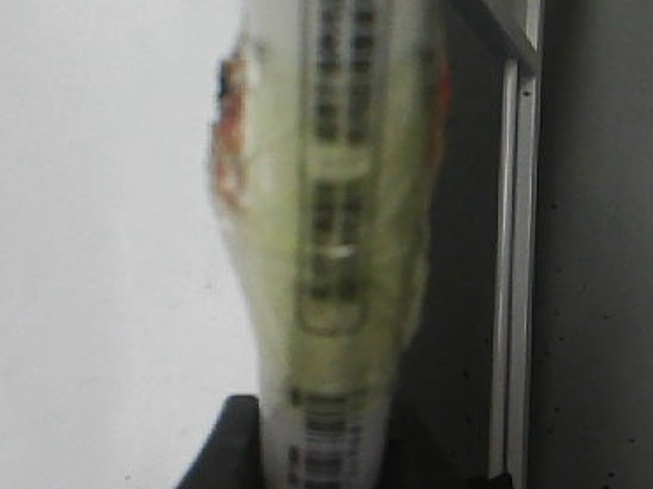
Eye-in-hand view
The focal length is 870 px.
Input: For the point at (x=555, y=484) and the point at (x=247, y=336), which is farther from the camera?
Output: point at (x=555, y=484)
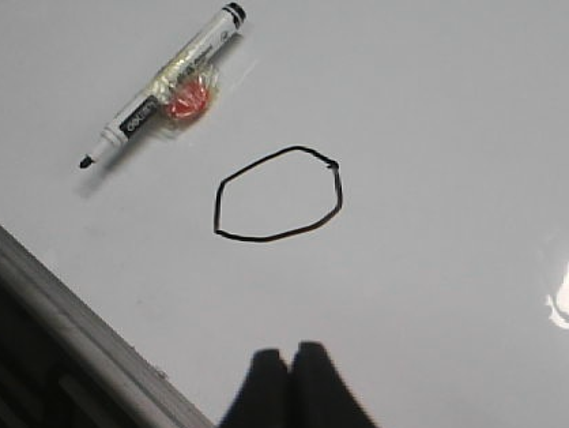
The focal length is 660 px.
Input: For the point at (x=251, y=214) and the point at (x=403, y=357), which is farther from the camera?
Output: point at (x=251, y=214)
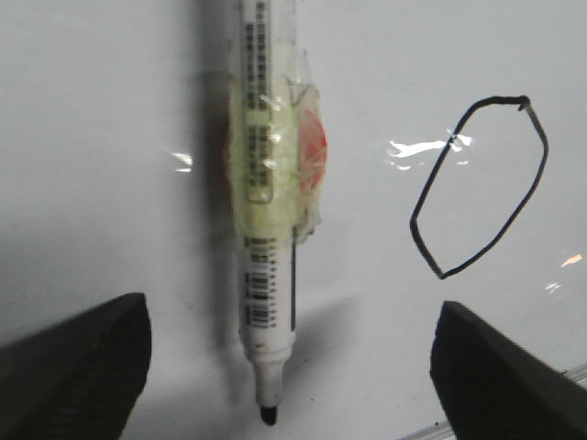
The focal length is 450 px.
Input: For the point at (x=510, y=149) and the point at (x=557, y=284), which is farther from the camera?
Output: point at (x=557, y=284)
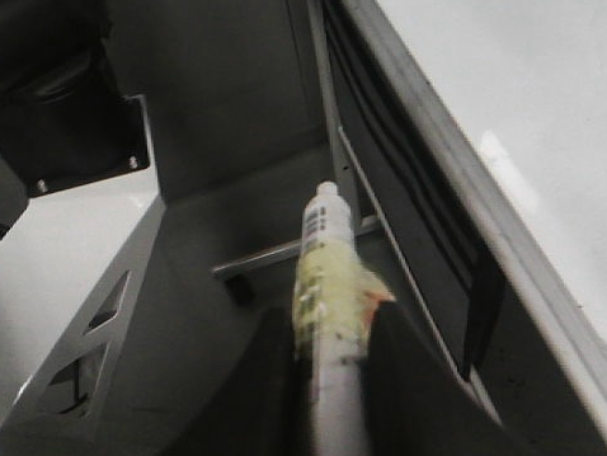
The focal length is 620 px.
Input: For the point at (x=43, y=168) and the point at (x=409, y=53), which is farther from the camera?
Output: point at (x=43, y=168)
